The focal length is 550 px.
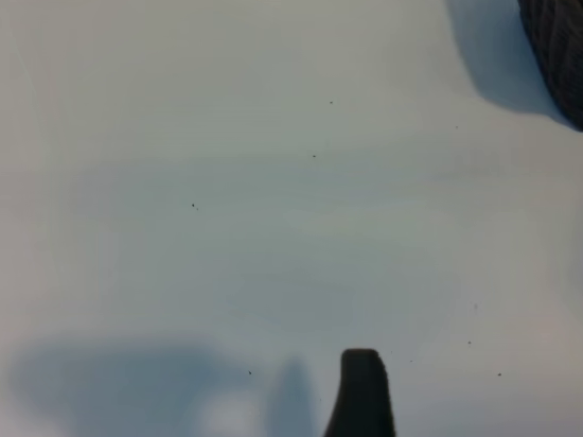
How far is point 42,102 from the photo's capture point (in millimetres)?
397

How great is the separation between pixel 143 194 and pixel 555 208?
0.269 metres

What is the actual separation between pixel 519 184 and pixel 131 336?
26.4cm

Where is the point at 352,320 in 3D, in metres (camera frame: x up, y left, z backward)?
(-0.060, -0.036, -0.325)

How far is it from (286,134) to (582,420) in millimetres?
245

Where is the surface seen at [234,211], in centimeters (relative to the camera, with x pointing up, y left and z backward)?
(0.5, 3.7, -35.7)

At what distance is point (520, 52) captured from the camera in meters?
0.415

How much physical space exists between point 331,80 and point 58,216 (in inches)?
8.38

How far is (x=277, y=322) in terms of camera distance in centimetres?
32.5

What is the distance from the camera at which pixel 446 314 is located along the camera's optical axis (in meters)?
0.327

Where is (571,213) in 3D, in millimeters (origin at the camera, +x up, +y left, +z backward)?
(3, -180, -355)

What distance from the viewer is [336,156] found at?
0.374 metres

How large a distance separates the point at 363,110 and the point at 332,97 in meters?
0.025

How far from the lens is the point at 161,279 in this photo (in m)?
0.338

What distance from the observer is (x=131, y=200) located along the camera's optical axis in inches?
14.22

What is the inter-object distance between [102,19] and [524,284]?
36.6cm

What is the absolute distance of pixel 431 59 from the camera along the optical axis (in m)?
0.413

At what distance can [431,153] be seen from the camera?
37.5 cm
